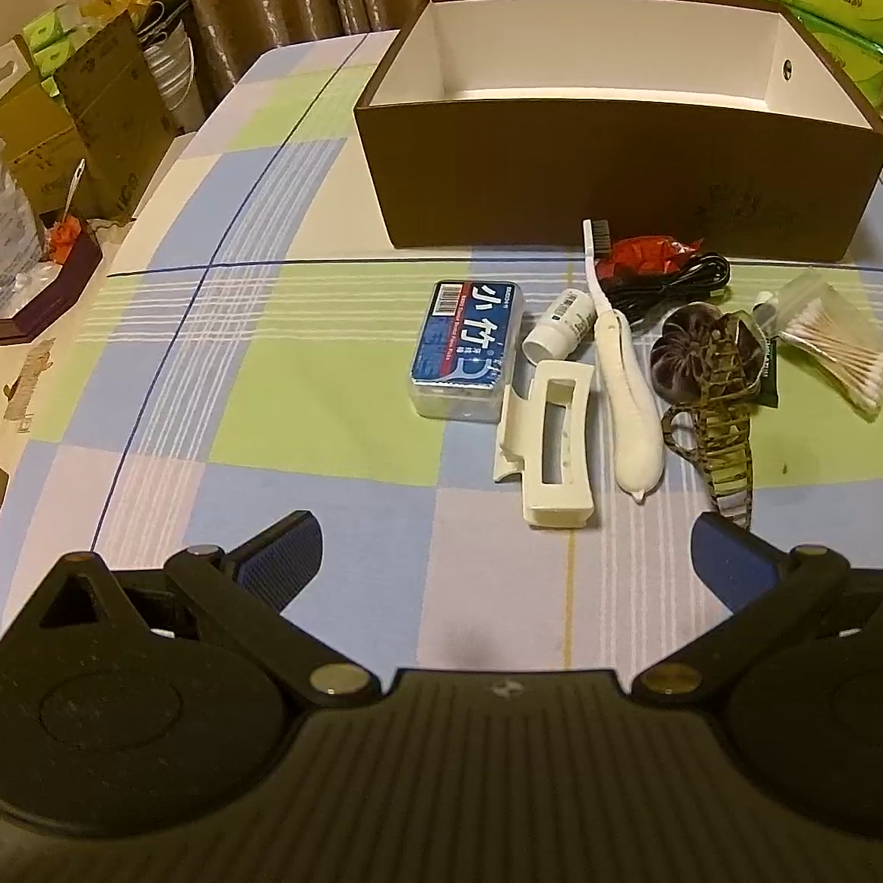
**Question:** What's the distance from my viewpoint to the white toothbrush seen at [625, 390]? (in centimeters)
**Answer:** 30.5cm

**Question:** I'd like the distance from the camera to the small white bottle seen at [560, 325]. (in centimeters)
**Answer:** 32.6cm

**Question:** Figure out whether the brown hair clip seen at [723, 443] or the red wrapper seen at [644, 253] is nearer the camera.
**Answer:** the brown hair clip

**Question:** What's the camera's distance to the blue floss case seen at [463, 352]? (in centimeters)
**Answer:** 31.6cm

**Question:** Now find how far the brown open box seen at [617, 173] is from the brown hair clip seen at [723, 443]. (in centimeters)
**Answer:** 17.9cm

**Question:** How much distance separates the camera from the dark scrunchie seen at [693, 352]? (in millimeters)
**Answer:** 290mm

